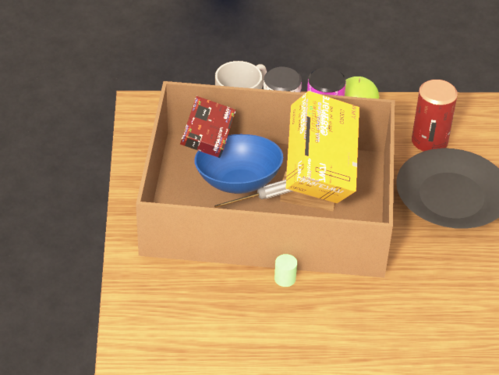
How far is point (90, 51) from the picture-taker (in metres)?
3.638

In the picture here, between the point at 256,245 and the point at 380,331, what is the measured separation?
0.780 ft

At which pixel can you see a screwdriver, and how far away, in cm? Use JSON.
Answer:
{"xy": [263, 192], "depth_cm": 203.6}

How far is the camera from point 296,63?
3.624m

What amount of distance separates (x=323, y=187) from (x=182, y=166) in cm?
31.2

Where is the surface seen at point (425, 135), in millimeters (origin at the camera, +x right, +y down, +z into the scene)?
(309, -91, 2173)

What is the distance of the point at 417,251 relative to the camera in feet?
6.670

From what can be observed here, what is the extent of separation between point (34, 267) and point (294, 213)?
1.135 meters

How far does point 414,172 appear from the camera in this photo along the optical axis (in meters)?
2.148

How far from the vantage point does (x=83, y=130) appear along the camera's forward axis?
3.391 meters

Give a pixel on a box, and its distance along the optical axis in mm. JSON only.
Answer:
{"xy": [323, 148], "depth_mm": 1960}

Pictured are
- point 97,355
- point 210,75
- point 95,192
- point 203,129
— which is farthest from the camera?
point 210,75

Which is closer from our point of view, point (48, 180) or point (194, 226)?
point (194, 226)

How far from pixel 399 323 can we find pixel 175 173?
0.485 meters

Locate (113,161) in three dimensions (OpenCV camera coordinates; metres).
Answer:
(-0.238, -0.046, 2.166)

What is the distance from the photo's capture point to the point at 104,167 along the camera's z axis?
3290 millimetres

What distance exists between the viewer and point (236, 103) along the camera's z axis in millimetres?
2150

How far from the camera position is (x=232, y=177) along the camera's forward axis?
207.3cm
